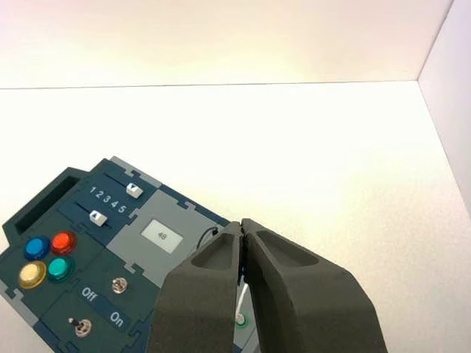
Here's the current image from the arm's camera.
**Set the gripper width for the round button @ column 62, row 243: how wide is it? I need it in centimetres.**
3

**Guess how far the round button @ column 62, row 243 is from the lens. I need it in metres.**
0.38

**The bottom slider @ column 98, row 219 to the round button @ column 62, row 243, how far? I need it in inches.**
2

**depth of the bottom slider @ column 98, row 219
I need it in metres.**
0.39

